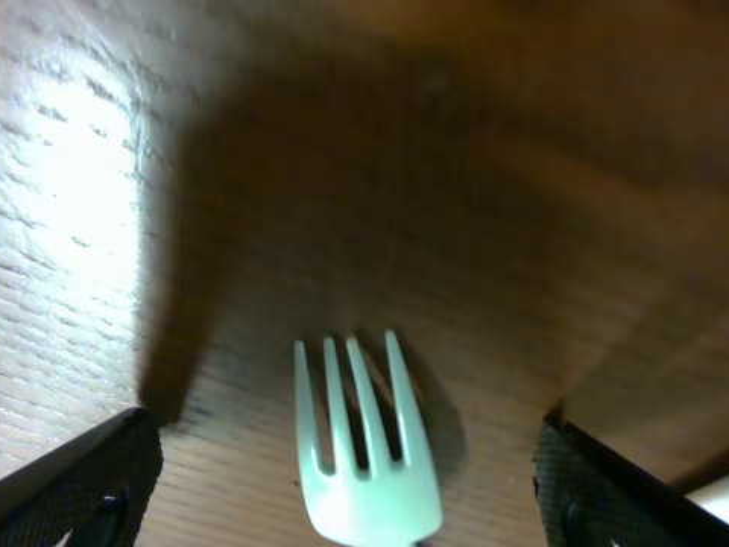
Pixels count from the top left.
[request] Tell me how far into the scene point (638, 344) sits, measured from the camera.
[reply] About 8.4 centimeters
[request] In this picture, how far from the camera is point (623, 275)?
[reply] About 7.6 centimeters
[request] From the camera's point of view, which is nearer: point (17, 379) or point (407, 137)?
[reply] Point (407, 137)
